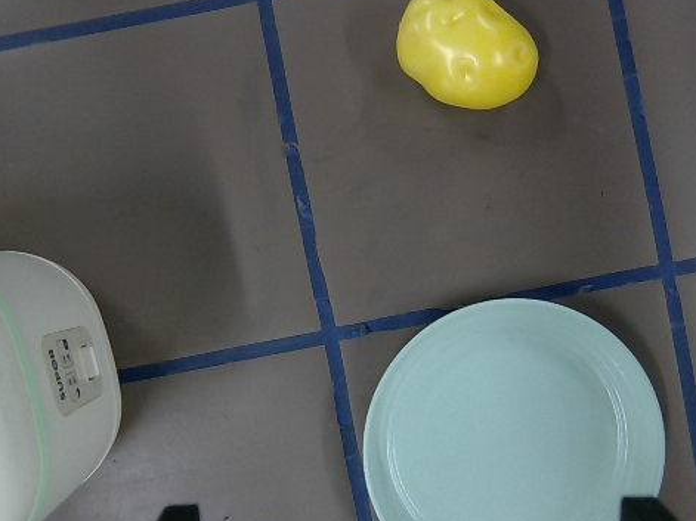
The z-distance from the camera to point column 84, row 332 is 41cm.
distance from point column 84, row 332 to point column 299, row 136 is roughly 19cm
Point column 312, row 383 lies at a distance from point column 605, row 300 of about 21cm.
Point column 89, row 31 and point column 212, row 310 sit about 21cm from each other.
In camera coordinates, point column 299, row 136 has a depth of 48cm.
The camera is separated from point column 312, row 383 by 48cm.
